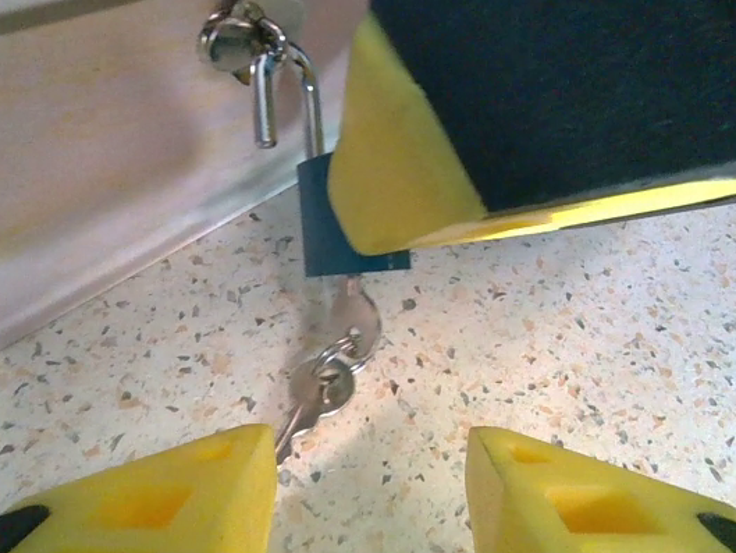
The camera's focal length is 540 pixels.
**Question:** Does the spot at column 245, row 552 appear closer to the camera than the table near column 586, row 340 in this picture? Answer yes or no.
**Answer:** yes

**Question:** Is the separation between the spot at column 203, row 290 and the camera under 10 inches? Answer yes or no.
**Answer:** yes

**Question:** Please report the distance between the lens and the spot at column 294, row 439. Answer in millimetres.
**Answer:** approximately 115 millimetres

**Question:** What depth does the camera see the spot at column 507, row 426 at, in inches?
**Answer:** approximately 4.8 inches

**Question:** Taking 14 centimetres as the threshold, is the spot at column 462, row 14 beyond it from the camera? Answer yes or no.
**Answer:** no

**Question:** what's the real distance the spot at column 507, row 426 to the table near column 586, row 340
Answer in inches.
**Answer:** approximately 1.3 inches

